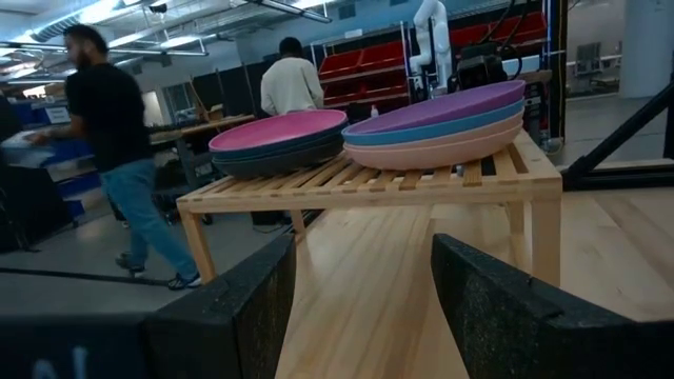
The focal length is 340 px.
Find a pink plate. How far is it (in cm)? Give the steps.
Location: (434, 157)
Endpoints: (357, 162), (512, 140)
Span in the image = sqrt((512 - 357)^2 + (162 - 140)^2) = 157 px
Real span ≈ 15.6 cm
Distance from the camera = focal length * real span / span in the image = 340 * 15.6 / 157 = 33.8 cm
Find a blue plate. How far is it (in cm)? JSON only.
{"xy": [459, 125], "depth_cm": 30.4}
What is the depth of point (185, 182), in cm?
399.4
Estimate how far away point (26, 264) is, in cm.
361.4
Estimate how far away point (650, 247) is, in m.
0.43
